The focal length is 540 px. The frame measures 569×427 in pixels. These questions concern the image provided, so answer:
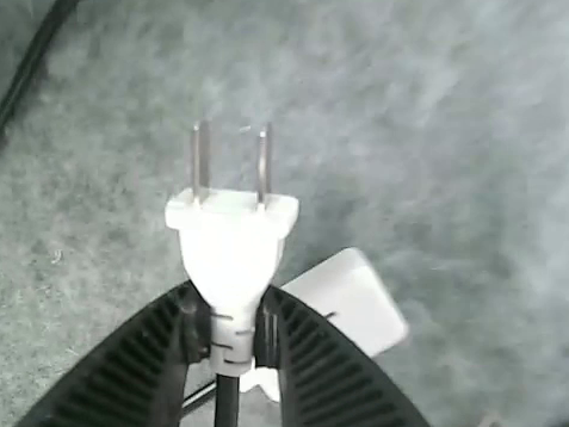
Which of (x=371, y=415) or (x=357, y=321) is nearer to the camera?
(x=371, y=415)

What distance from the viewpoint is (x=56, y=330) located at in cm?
17.3

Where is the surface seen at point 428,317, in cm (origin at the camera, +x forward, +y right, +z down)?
(19.2, 5.1, 3.7)

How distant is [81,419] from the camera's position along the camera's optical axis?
0.085m

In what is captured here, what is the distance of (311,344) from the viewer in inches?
4.33

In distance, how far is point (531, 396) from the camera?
0.675 ft

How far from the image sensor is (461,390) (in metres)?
0.200

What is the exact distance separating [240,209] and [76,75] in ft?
0.260

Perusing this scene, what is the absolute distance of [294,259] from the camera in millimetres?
180

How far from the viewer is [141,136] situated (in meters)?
0.165

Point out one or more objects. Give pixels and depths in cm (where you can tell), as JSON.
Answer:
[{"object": "white block", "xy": [350, 299], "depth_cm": 18.4}, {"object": "white two-prong plug", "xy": [233, 226], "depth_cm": 11.1}, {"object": "black cord", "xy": [42, 42]}]

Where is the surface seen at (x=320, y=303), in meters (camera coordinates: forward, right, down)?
(0.182, 0.012, 0.031)

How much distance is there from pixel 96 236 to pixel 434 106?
0.382 feet

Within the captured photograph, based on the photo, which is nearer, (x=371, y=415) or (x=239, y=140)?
(x=371, y=415)

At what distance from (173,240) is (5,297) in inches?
2.19

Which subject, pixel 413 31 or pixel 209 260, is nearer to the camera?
pixel 209 260

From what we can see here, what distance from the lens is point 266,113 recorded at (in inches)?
6.65

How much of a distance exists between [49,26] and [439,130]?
0.124 m
